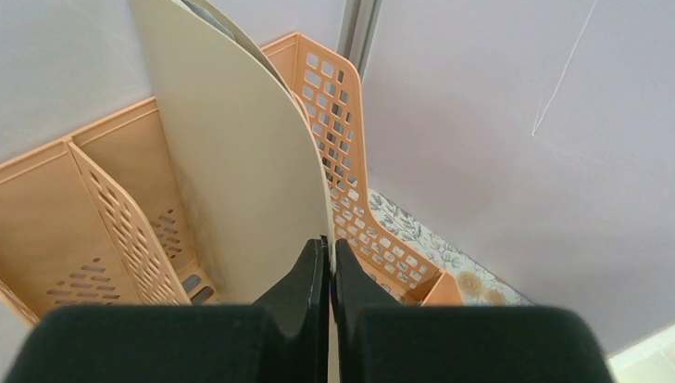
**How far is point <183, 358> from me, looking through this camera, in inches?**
About 1.2 in from the camera.

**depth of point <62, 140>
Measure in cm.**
Roughly 26.9 cm.

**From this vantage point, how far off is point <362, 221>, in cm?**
Depth: 52.0 cm.

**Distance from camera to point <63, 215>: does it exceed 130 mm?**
Yes.

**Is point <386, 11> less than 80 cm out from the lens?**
Yes.

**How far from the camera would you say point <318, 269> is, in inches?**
The camera is 4.2 in from point <318, 269>.

